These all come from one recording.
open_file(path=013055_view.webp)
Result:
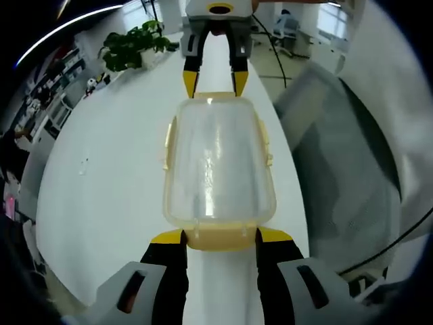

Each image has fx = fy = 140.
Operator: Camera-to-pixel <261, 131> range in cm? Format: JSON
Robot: {"value_cm": 17.1}
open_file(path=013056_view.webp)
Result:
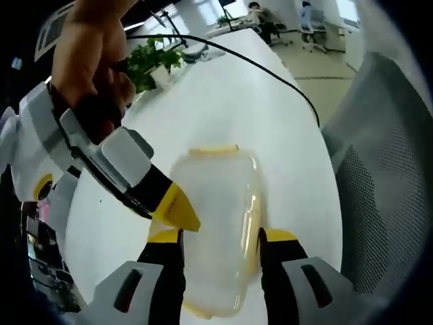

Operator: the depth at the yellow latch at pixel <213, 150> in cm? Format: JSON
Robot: {"value_cm": 26.4}
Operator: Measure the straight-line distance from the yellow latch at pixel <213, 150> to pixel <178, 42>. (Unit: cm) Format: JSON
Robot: {"value_cm": 219.1}
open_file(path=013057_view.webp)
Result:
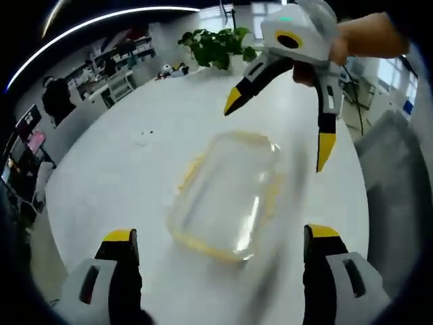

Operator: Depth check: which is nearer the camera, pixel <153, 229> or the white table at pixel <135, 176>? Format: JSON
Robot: {"value": "pixel <153, 229>"}
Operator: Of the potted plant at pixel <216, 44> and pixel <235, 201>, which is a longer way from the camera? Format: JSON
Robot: {"value": "potted plant at pixel <216, 44>"}
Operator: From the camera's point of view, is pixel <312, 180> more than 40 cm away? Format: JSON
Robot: {"value": false}
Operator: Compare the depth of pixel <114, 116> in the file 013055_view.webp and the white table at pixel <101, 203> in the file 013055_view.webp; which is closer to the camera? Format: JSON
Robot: {"value": "white table at pixel <101, 203> in the file 013055_view.webp"}
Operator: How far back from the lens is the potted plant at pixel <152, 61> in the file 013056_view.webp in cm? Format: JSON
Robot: {"value_cm": 46.3}
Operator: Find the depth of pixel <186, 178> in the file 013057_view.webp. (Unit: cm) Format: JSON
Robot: {"value_cm": 27.1}
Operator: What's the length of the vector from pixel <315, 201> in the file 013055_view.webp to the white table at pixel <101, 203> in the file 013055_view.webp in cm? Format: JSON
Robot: {"value_cm": 49.3}
